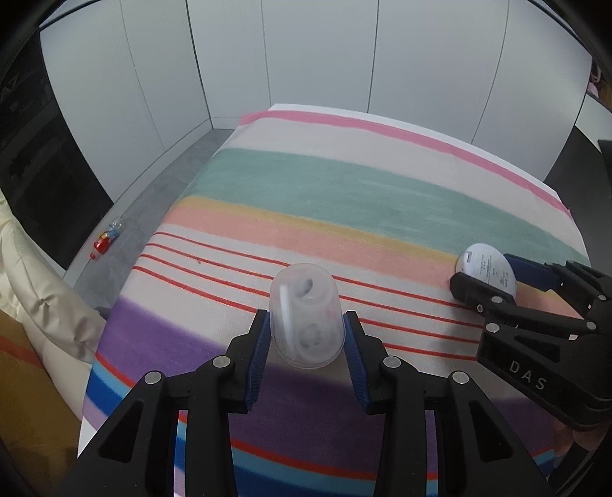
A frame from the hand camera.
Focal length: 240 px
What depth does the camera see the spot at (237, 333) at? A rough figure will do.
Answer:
13 cm
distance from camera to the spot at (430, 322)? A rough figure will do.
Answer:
13 cm
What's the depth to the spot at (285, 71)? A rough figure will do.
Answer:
79 cm
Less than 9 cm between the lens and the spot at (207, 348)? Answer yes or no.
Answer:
No
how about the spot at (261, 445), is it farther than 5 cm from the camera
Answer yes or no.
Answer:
Yes
